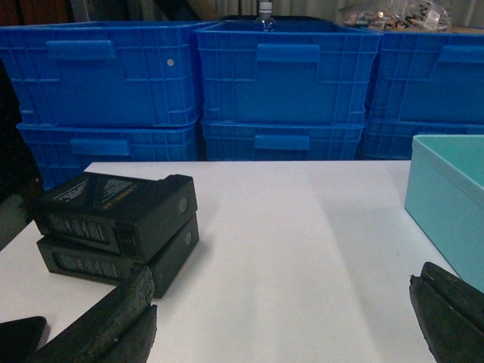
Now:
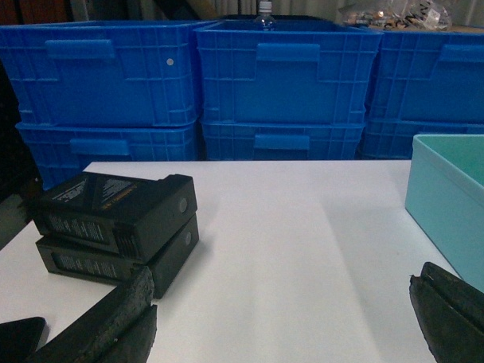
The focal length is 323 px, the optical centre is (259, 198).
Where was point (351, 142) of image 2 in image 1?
[351, 143]
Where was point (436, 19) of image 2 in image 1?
[436, 20]
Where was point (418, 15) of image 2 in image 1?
[418, 16]
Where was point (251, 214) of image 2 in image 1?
[251, 214]
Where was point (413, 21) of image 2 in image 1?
[413, 22]
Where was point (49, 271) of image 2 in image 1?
[50, 271]
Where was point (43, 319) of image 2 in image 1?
[44, 319]
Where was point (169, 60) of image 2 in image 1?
[169, 61]
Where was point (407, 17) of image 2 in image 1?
[406, 17]
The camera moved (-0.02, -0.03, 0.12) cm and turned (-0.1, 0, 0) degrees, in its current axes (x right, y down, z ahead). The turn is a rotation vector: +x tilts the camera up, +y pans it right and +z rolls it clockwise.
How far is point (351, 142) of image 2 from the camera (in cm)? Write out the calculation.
Same point in image 1: (351, 143)
Lens distortion: small
With the camera's turn undone = (351, 143) rotated by (0.1, 0, 0) degrees = (351, 142)
Parallax in x = 351 − 351 = 0 px, too small to triangulate
Depth by eye ≈ 60.7 cm
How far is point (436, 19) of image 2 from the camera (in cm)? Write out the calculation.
Same point in image 1: (436, 20)
Lens distortion: small
With the camera's turn undone = (436, 20) rotated by (0.1, 0, 0) degrees = (436, 19)
Parallax in x = 436 − 436 = 0 px, too small to triangulate
Depth by eye ≈ 71.6 cm
